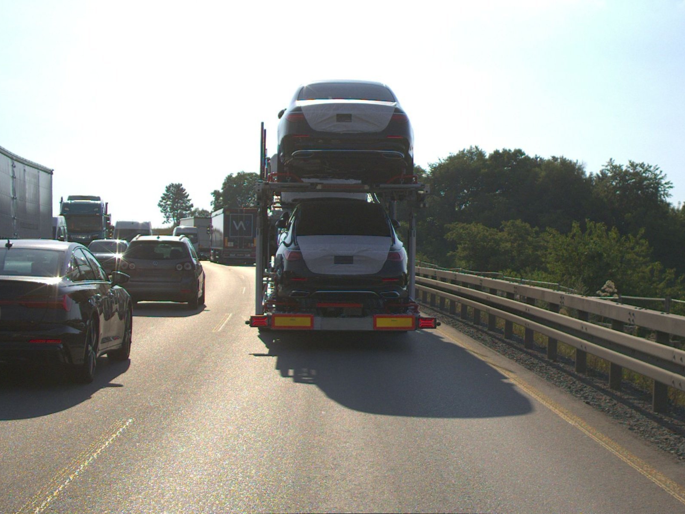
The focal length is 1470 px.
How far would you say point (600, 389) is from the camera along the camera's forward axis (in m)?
15.3

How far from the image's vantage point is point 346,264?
1928cm

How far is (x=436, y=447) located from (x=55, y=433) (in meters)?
2.88

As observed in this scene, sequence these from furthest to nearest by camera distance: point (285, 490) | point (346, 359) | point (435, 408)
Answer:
point (346, 359)
point (435, 408)
point (285, 490)

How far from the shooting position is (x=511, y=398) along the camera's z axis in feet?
46.9

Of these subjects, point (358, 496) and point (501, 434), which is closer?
point (358, 496)

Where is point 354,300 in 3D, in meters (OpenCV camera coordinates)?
(0.18, 0.63, 21.19)

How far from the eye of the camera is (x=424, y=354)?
64.1 ft

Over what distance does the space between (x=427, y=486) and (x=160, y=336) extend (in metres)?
13.5

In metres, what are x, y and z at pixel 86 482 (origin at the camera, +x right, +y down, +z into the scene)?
(-1.57, 1.37, 9.03)

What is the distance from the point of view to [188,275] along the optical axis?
30.3 metres

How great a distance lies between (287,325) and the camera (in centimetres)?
1941

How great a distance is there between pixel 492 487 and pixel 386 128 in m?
10.7

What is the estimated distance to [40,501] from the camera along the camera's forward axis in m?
8.35

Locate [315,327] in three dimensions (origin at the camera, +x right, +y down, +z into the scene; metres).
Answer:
(-0.36, 0.92, 19.46)

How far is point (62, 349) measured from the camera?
1340cm

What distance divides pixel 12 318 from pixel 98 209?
67.0 m

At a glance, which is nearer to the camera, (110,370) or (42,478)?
(42,478)

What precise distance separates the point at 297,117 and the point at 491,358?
4.05m

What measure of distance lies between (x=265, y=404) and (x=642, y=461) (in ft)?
13.7

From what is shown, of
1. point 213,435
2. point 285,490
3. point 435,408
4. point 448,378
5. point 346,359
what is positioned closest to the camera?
point 285,490

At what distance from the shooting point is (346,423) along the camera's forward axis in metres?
12.1

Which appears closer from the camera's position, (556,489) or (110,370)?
(556,489)
